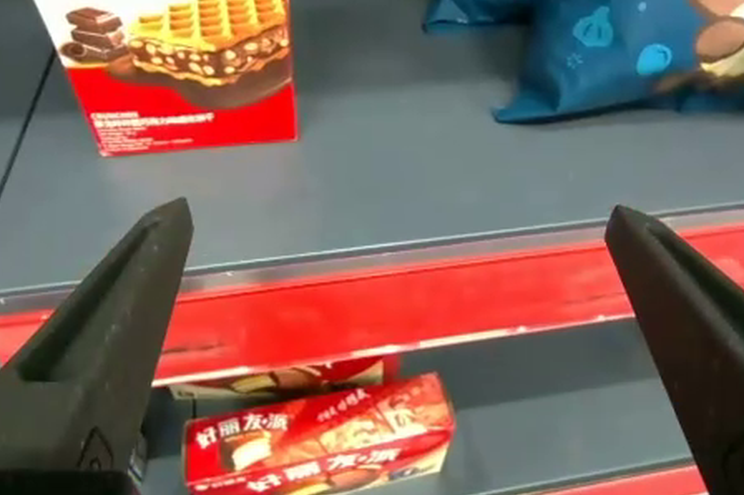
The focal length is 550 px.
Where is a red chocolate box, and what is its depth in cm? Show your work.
Location: (316, 436)
Edges: (185, 475), (453, 419)
Size in pixels = sqrt((453 - 185)^2 + (475 - 419)^2) = 274 px
Actual size: about 23.7 cm
Depth = focal length * actual size / size in pixels = 550 * 23.7 / 274 = 47.6 cm
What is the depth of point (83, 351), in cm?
8.0
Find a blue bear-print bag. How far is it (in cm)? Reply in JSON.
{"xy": [683, 20], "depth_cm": 24.6}
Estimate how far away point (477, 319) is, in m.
0.24
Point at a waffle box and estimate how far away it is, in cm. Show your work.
Location: (176, 37)
Edges: (54, 47), (290, 34)
Size in pixels = sqrt((290 - 54)^2 + (47 - 34)^2) = 236 px
Actual size: about 9.8 cm
Depth = focal length * actual size / size in pixels = 550 * 9.8 / 236 = 22.8 cm
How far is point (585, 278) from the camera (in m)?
0.24
